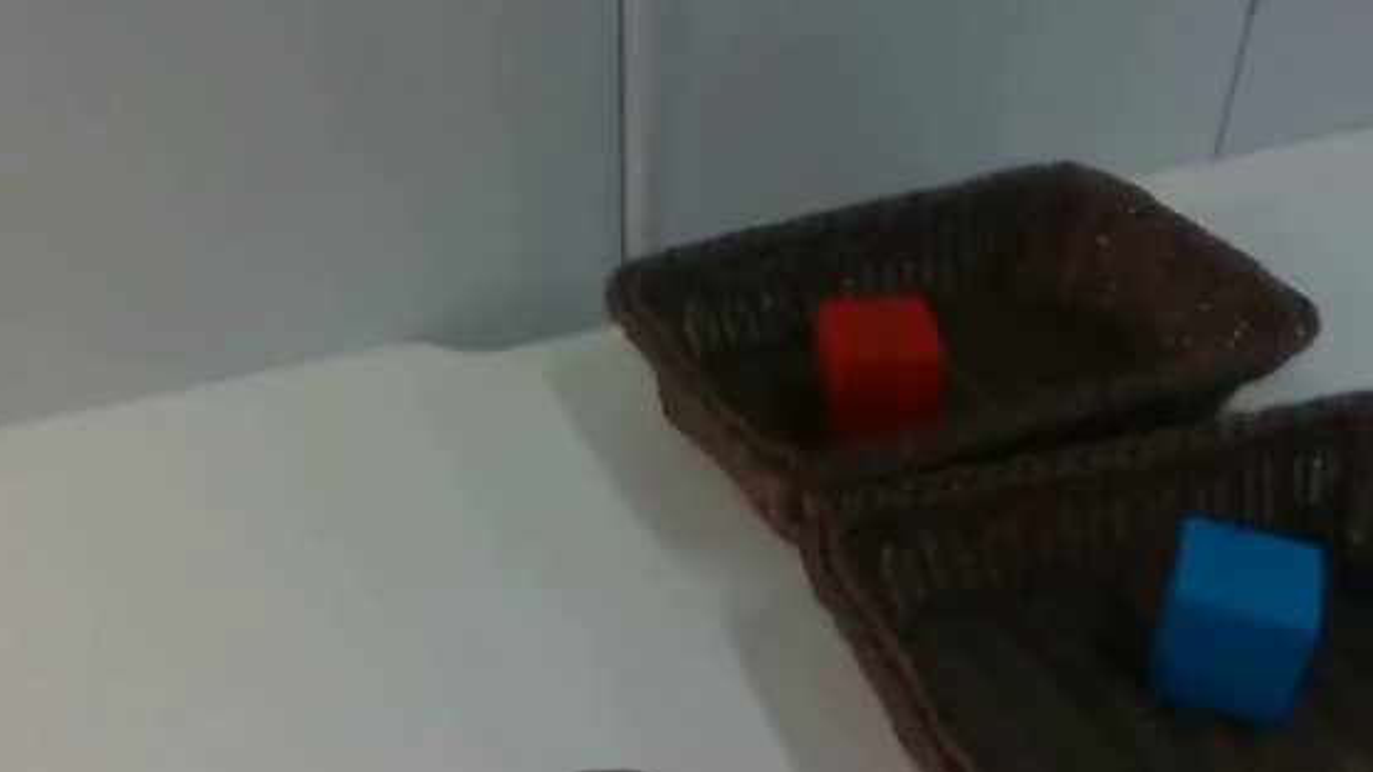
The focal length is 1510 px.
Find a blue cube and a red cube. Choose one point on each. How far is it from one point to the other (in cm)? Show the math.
Blue cube: at (1240, 619), depth ≈ 54.3 cm
Red cube: at (879, 362), depth ≈ 66.9 cm
Gap across the image ≈ 14.4 cm
Depth gap = 66.9 − 54.3 = 12.6 cm
Distance = √(gap across the image² + depth gap²) = √(14.4² + 12.6²) = 19.1 cm
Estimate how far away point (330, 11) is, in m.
0.70
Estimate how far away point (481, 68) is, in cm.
74.4
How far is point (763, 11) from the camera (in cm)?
77.9
